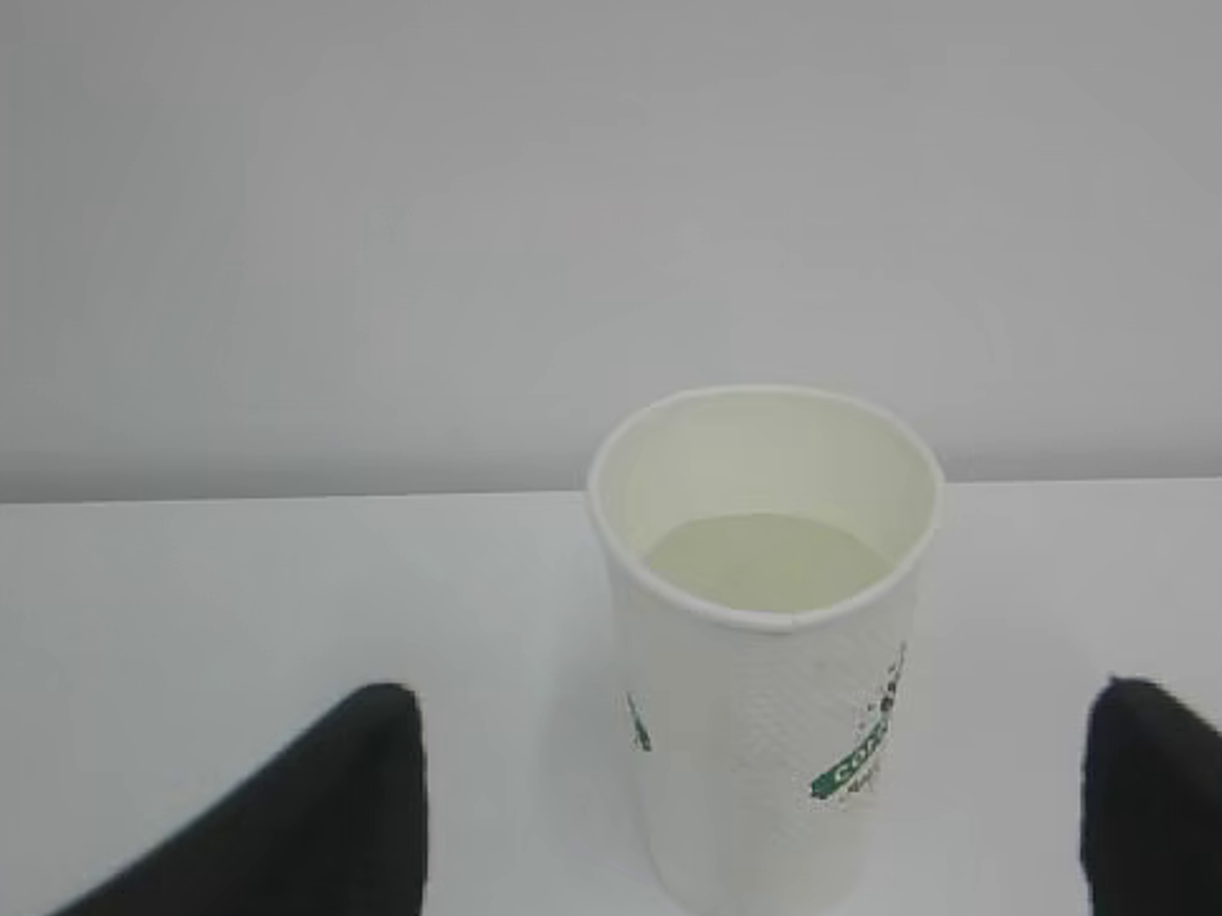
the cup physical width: 6.4 centimetres.
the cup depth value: 23.8 centimetres.
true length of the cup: 13.1 centimetres.
